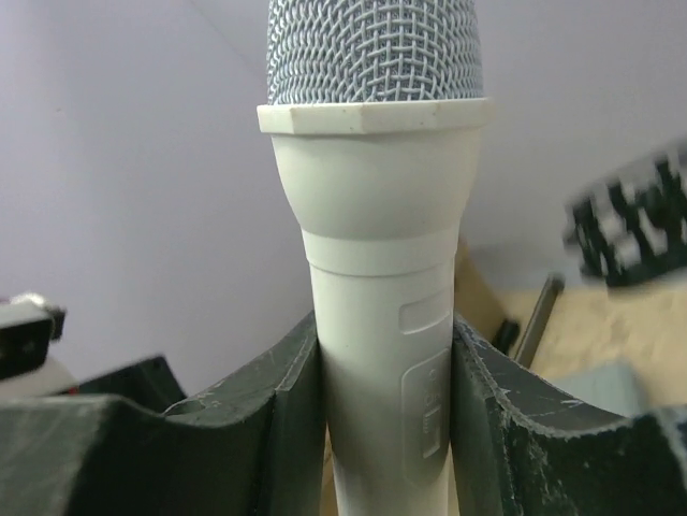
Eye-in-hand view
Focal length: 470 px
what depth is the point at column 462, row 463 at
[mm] 108 millimeters from the camera.
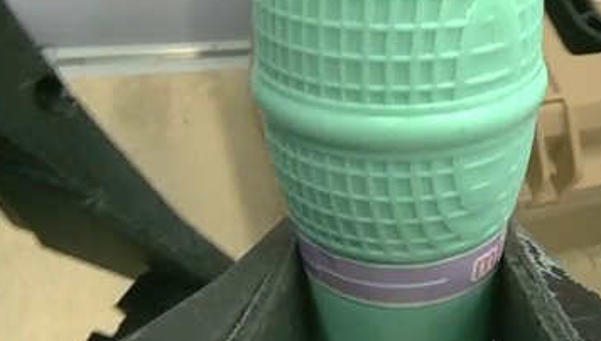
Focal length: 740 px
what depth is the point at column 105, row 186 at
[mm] 159 millimeters from the camera.
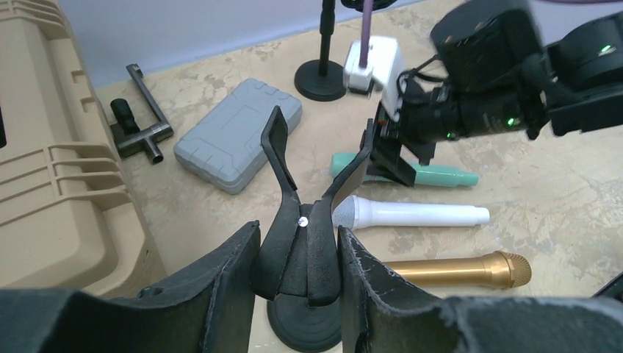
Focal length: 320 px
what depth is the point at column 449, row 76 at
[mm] 269 millimeters from the camera.
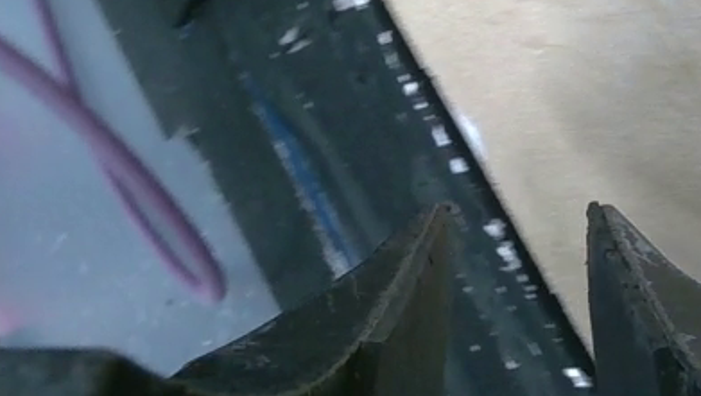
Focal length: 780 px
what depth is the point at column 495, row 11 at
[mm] 169 millimeters from the camera.
